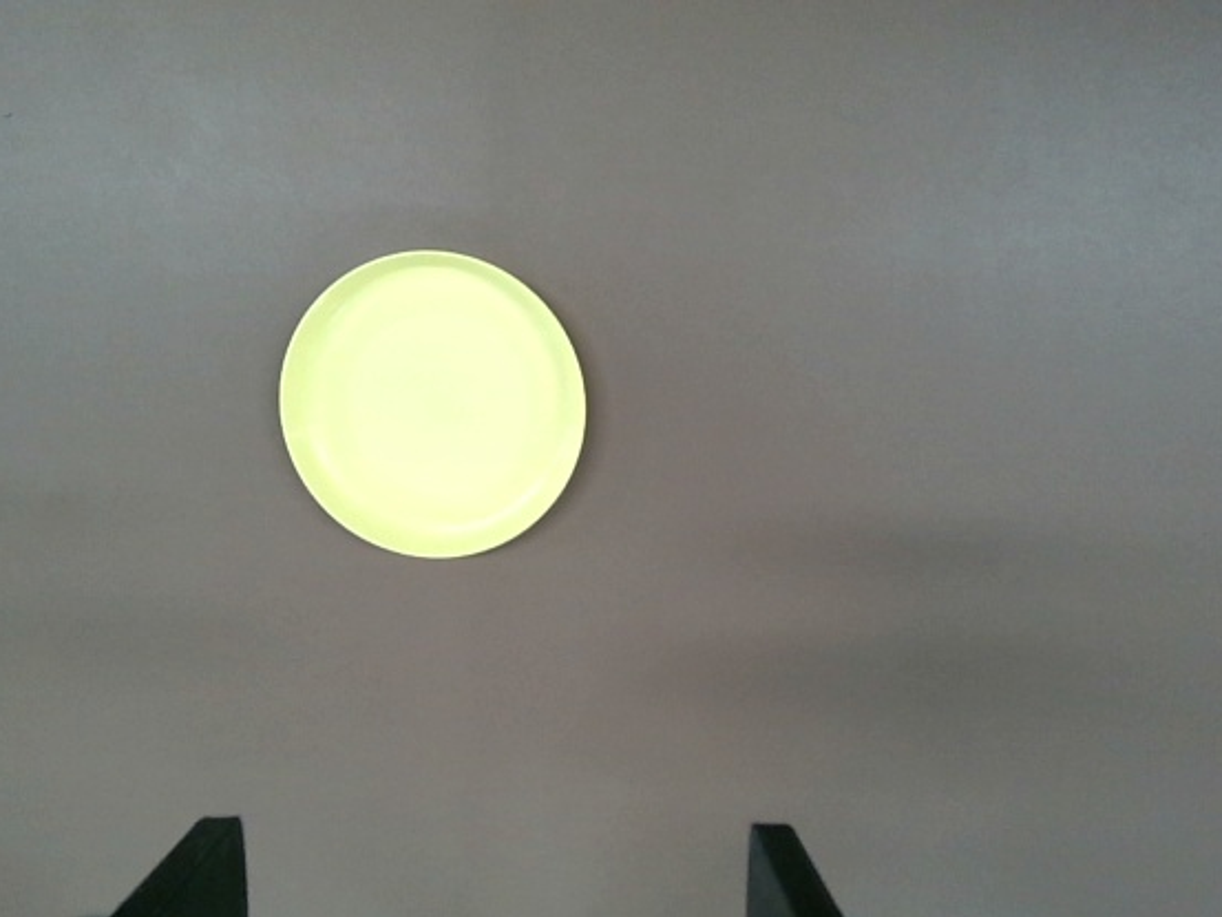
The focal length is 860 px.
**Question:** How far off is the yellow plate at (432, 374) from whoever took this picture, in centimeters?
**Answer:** 53 centimeters

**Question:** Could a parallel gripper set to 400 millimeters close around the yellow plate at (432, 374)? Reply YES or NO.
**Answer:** YES

